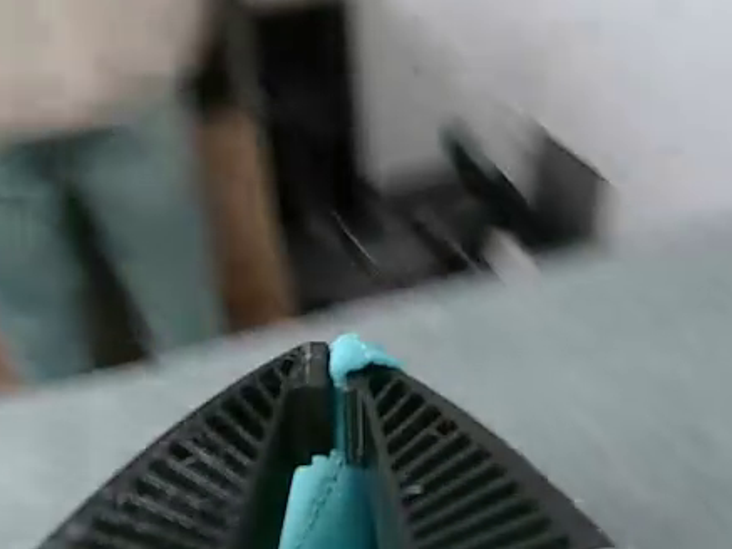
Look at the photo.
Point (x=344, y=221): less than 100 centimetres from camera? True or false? False
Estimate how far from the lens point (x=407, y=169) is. Approx. 200.3 centimetres
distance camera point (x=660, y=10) Approx. 101.9 centimetres
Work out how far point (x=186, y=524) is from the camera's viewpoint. Approx. 9.0 centimetres
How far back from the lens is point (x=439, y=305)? Approx. 59.1 centimetres
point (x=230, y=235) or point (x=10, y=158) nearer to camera Point (x=10, y=158)
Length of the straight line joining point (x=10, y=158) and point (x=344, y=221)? Approx. 104.9 centimetres
